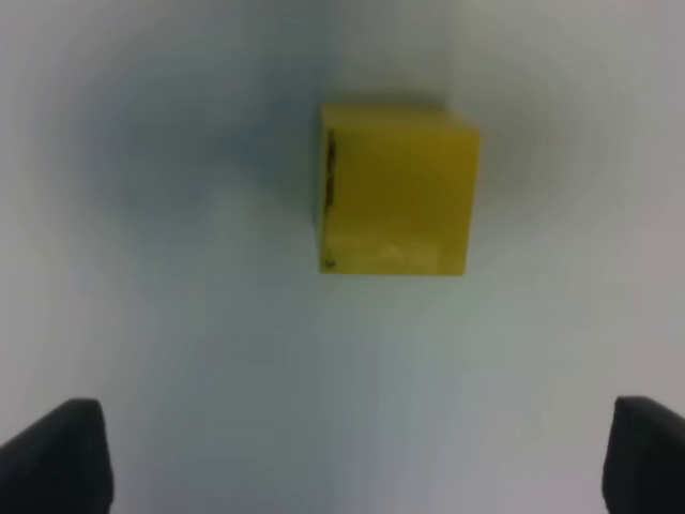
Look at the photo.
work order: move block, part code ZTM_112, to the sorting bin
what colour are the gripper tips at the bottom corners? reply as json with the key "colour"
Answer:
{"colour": "black"}
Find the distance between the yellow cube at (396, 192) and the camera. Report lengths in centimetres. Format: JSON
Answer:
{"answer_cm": 16.4}
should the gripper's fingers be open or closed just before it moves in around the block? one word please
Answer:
open
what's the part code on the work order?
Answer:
ZTM_112
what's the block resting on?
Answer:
a plain, pale surface
